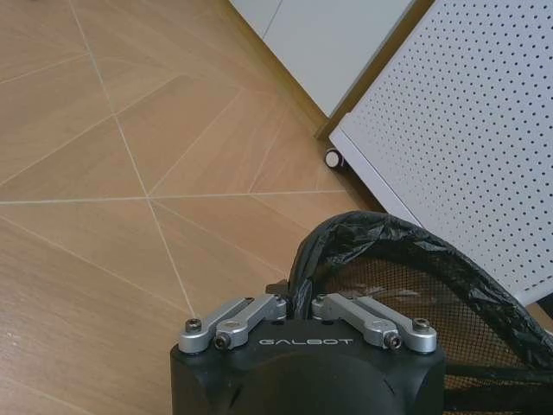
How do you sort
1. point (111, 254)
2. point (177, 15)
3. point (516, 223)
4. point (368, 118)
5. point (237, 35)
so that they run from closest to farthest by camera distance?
point (111, 254)
point (516, 223)
point (368, 118)
point (177, 15)
point (237, 35)

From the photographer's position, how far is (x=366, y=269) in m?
0.276

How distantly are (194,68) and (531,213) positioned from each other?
82.3 cm

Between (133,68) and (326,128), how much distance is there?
497mm

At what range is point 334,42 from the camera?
881mm

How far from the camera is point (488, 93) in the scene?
0.616 meters

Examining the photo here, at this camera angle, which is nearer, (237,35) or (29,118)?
(29,118)

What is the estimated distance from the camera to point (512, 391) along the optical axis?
9.57 inches

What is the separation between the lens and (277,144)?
84.2cm

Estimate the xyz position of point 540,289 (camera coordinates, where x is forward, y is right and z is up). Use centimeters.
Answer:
(58.3, 45.4, -13.2)

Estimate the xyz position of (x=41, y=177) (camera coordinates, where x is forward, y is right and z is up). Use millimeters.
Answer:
(452, -317, 47)

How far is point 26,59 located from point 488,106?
83.2 centimetres

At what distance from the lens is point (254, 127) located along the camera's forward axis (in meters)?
0.841

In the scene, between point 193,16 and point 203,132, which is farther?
point 193,16

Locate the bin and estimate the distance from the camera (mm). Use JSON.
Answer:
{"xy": [414, 260], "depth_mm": 279}

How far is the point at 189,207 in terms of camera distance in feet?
1.815

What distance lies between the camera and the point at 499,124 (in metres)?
0.607

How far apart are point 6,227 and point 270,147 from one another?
548mm
